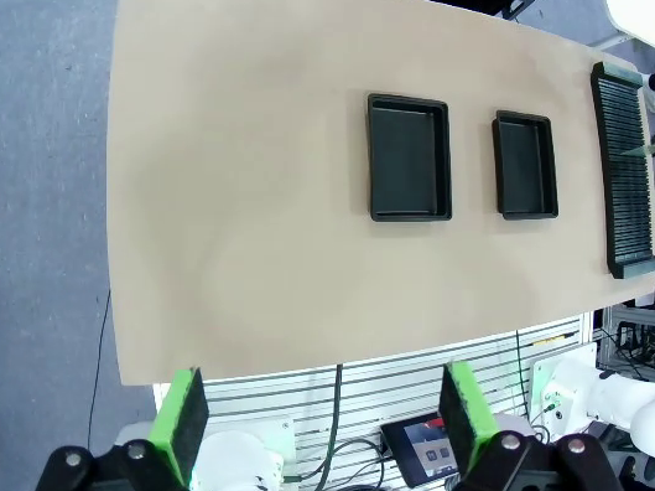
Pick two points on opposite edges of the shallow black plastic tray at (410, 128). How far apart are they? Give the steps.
Actual size ≈ 18.8 cm
Edges: (408, 99), (410, 220)
Size in pixels = sqrt((410 - 408)^2 + (220 - 99)^2) = 121 px
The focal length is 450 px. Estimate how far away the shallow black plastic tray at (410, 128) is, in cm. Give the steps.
Distance from the camera = focal length * actual size / size in pixels = 450 * 18.8 / 121 = 69.9 cm
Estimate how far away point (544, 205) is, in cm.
77.2
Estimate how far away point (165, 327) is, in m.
0.57
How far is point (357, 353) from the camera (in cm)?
65.9
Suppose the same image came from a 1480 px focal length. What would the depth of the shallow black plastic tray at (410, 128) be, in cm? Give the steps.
Distance from the camera = focal length * actual size / size in pixels = 1480 * 18.8 / 121 = 230.0 cm
